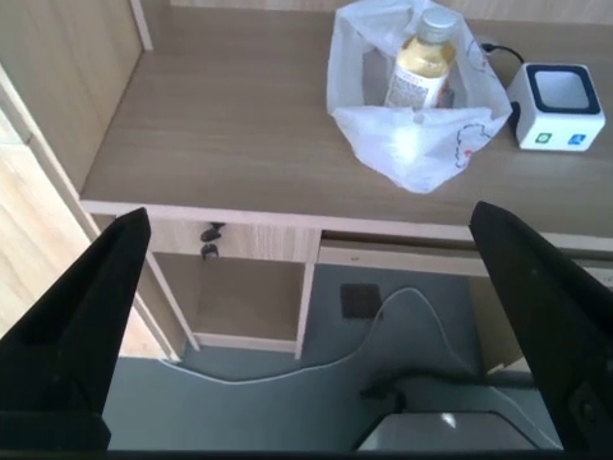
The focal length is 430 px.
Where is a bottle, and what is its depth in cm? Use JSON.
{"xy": [427, 53], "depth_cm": 48.7}
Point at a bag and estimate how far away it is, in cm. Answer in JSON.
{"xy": [418, 146], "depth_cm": 49.0}
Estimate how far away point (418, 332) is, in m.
1.191
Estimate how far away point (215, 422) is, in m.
1.080
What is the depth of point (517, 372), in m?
1.134
